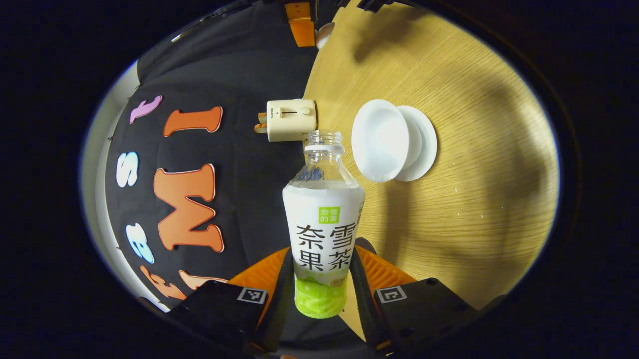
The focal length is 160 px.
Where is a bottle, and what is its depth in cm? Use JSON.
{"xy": [322, 193], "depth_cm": 9.0}
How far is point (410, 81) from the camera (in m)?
0.141
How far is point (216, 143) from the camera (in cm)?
54.8
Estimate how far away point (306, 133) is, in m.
0.492
